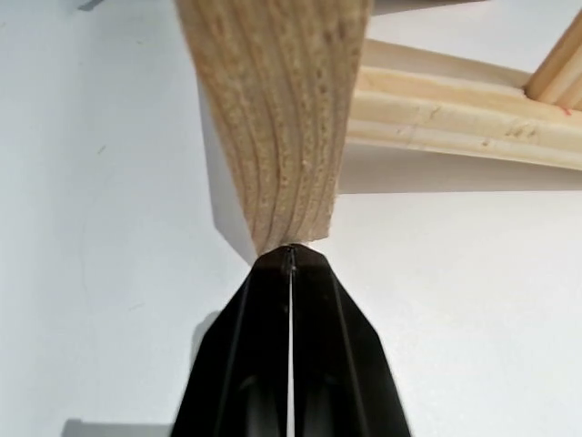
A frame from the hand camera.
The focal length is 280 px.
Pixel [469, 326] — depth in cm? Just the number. 10.6
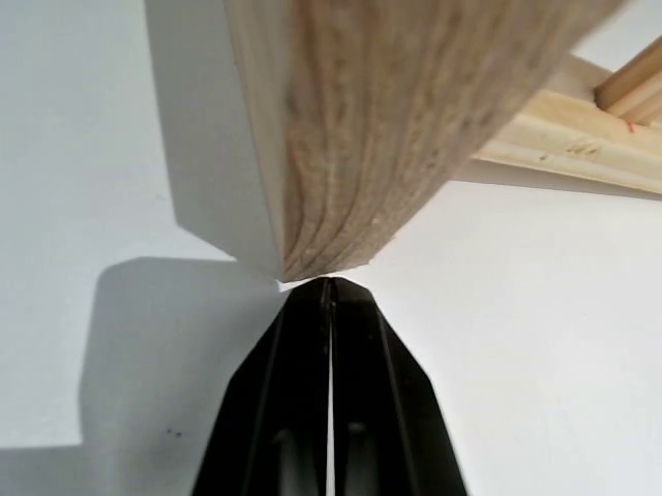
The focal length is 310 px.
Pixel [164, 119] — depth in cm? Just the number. 10.2
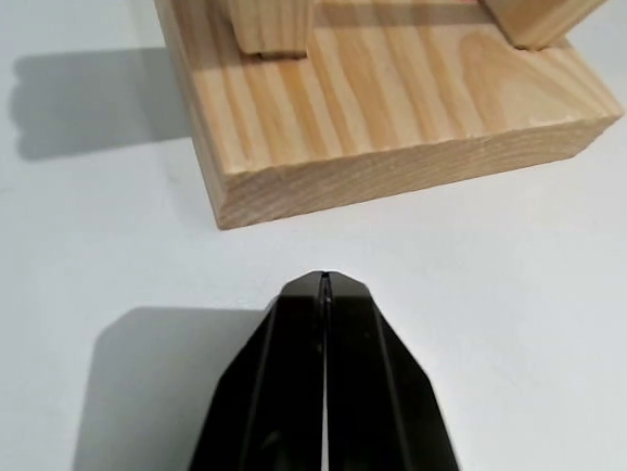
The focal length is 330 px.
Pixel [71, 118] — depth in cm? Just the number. 11.6
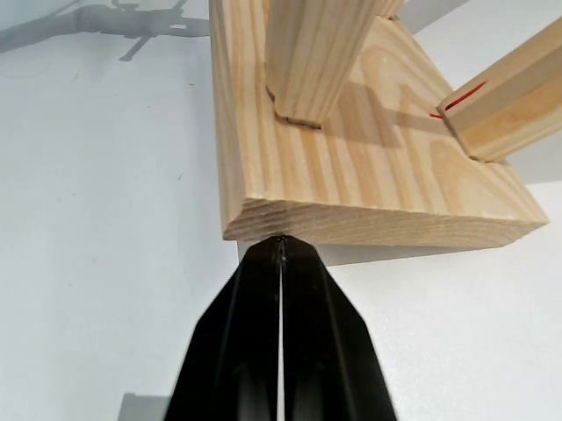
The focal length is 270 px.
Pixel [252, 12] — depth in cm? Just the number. 12.6
